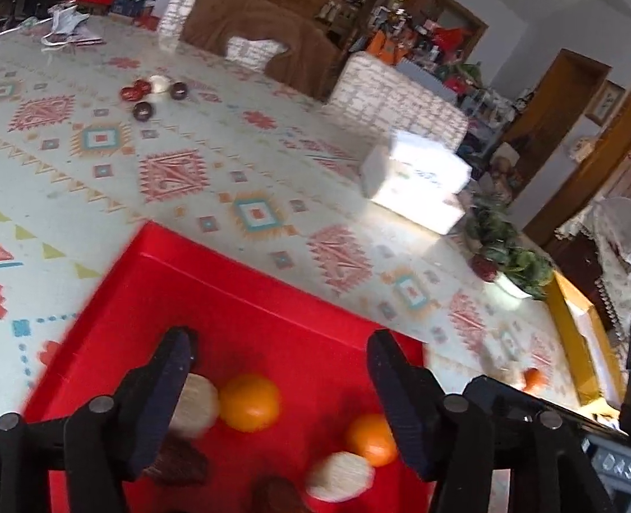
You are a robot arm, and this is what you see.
(1) What's farther from the viewpoint: point column 554, row 209 or the tissue box at column 416, row 186?
Solution: point column 554, row 209
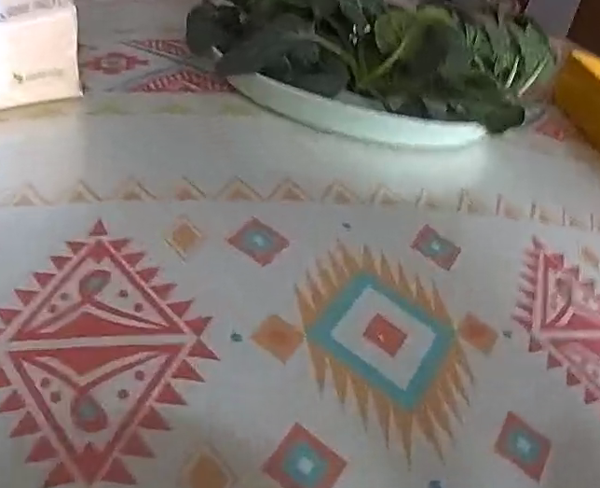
(2) What's farther from the viewpoint: point column 417, row 381 or point column 555, row 279?
Solution: point column 555, row 279
